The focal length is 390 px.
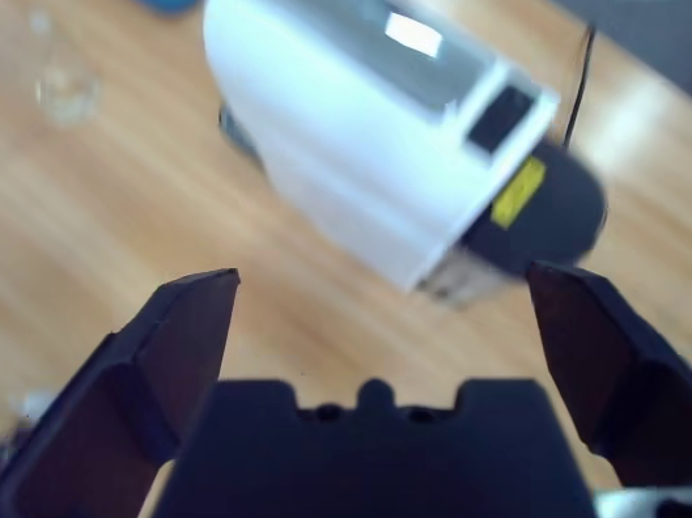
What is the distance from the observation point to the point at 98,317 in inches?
15.11

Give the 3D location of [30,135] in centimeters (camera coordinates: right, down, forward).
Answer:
(-32.8, -12.8, 43.3)

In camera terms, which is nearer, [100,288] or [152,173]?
[100,288]

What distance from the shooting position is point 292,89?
0.230m

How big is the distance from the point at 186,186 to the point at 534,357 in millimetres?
399

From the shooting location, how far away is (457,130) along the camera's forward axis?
19.7cm

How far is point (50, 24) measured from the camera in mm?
473

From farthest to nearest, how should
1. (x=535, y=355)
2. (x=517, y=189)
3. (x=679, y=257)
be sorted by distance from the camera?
(x=679, y=257), (x=535, y=355), (x=517, y=189)

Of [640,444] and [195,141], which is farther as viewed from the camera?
[195,141]

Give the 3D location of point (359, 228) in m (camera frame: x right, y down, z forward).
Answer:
(0.011, -0.024, 0.315)

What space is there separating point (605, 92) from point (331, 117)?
41.8 centimetres

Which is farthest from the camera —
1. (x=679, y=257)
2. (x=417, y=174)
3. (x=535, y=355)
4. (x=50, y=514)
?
(x=679, y=257)

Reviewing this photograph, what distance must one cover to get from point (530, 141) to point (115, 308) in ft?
1.255

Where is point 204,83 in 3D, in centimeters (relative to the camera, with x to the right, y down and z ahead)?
(-15.4, -19.2, 45.5)

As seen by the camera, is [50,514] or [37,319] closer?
[50,514]

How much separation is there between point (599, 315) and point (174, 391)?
0.098 meters

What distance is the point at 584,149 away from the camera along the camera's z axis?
17.36 inches

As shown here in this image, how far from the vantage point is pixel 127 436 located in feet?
0.261

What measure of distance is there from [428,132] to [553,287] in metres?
0.121

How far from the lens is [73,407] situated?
0.067 meters

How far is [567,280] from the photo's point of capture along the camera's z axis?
10.0cm

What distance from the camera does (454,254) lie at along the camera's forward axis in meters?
0.245

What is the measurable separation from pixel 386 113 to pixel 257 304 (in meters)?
0.244
